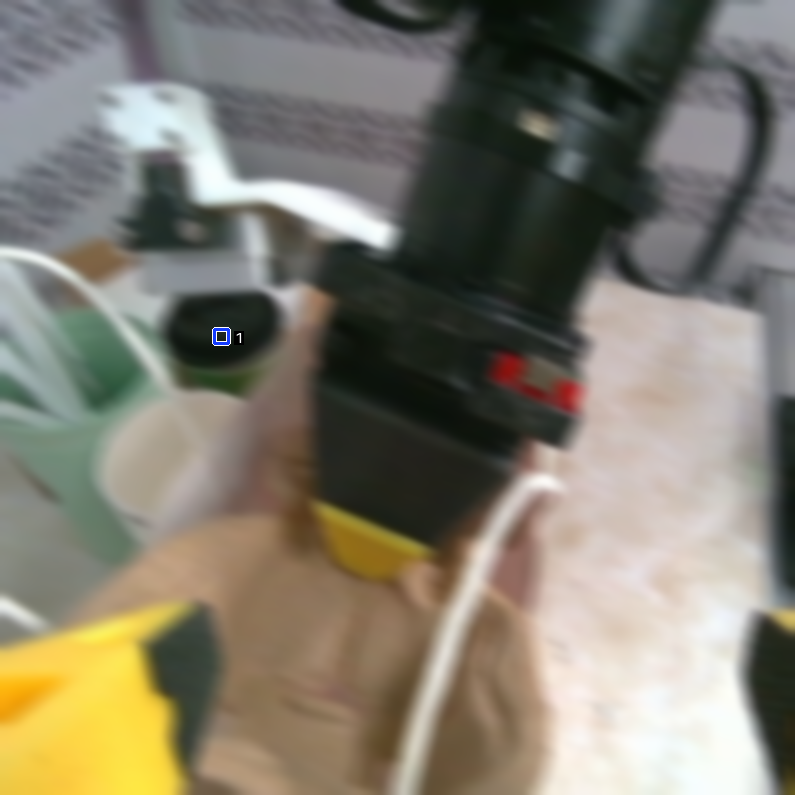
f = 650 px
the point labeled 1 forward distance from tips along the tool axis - 0.369 m
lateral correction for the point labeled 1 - left
